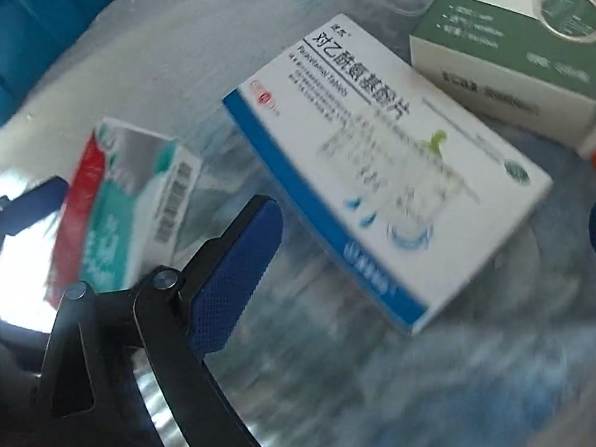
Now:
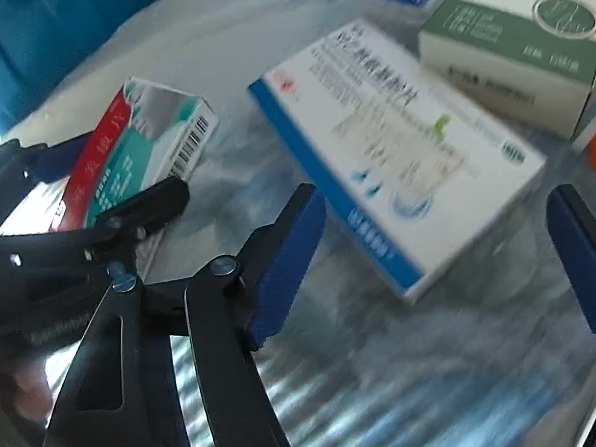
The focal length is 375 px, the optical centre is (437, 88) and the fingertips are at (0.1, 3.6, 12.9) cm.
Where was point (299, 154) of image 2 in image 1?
[284, 180]
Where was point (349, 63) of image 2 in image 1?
[332, 70]
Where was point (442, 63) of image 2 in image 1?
[435, 68]
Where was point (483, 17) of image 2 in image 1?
[481, 16]
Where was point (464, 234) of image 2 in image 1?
[470, 263]
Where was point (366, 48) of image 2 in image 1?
[349, 50]
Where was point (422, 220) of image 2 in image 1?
[423, 251]
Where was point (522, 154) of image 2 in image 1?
[526, 171]
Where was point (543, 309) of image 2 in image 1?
[544, 321]
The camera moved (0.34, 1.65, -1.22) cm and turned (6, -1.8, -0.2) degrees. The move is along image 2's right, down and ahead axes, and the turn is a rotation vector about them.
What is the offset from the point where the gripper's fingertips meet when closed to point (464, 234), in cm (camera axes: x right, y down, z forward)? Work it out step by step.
Same point in image 1: (470, 263)
Lens distortion: significant, but it mostly cancels in the depth
Corrected for the turn = (470, 263) rotated by (-6, 1.8, 0.2) degrees = (483, 314)
Parallax in y = 314 - 234 = 80 px
Pixels from centre = 314 - 88 = 226 px
Depth = (focal length · move down - pixels from centre · move ahead) / parallax = (375 · 1.65 - 226 · (-1.22)) / 80 = (618.75 - (-275.72)) / 80 = 894.47 / 80 = 11.2 cm
Right of the camera ≈ 0.9 cm
Down from the camera ≈ 4.6 cm
From the fingertips = (right, down, depth) - fingertips = (0.9, 4.6, 11.2) - (0.1, 3.6, 12.9) = (0.8, 1.0, -1.7) cm
Would the fingertips close on that exact spot? yes
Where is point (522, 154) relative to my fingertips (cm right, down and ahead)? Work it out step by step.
Same point in image 1: (526, 171)
Lens distortion: small
Corrected for the turn = (526, 171) rotated by (-6, 1.8, 0.2) degrees = (541, 215)
Parallax in y = 215 - 154 = 61 px
Pixels from centre = 215 - 88 = 127 px
Depth = (focal length · move down - pixels from centre · move ahead) / parallax = (375 · 1.65 - 127 · (-1.22)) / 61 = (618.75 - (-154.94)) / 61 = 773.69 / 61 = 12.7 cm
Right of the camera = (x - centre x) · depth / focal length = (522 - 437) · 12.7 / 375 = 2.9 cm
Down from the camera = (y - centre y) · depth / focal length = (154 - 88) · 12.7 / 375 = 2.2 cm
From the fingertips = (right, down, depth) - fingertips = (2.9, 2.2, 12.7) - (0.1, 3.6, 12.9) = (2.8, -1.4, -0.2) cm
Would the fingertips close on that exact spot? maybe
